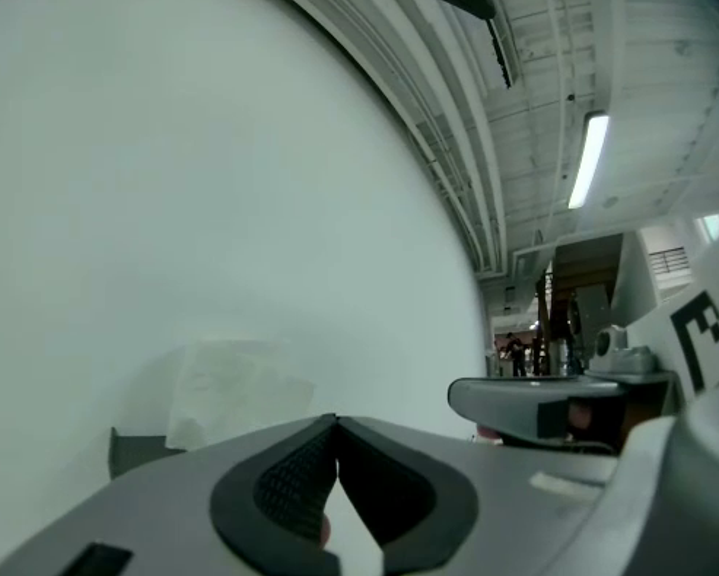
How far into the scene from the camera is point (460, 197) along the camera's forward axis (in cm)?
199.4

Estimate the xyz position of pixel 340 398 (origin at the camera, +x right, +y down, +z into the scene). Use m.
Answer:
(-0.030, 0.198, 0.363)

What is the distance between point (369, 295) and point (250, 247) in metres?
0.303

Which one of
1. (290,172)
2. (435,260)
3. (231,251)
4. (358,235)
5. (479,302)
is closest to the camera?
(231,251)

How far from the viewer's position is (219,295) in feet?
0.735

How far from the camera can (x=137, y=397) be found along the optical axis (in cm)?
12.7

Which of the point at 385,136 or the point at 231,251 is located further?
the point at 385,136

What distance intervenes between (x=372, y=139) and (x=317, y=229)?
2.091ft

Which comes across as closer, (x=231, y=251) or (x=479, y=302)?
(x=231, y=251)

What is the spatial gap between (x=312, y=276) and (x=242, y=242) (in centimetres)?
13.3

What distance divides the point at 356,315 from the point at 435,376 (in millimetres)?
595

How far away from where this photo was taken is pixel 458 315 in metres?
1.454

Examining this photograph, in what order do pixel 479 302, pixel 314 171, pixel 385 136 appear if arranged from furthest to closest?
1. pixel 479 302
2. pixel 385 136
3. pixel 314 171

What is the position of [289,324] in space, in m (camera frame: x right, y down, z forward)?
(-0.101, 0.053, 0.304)

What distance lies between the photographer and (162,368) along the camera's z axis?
0.154 metres

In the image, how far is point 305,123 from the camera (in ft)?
1.465

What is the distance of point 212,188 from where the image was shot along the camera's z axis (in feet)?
0.779

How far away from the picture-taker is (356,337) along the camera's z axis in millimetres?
439

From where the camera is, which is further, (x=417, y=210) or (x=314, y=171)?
(x=417, y=210)

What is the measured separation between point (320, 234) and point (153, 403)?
1.187ft

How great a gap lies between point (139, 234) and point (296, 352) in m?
0.249

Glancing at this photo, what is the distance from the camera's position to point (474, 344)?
2.077 metres

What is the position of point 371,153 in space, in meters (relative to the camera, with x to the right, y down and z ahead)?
(0.051, -0.481, 0.740)
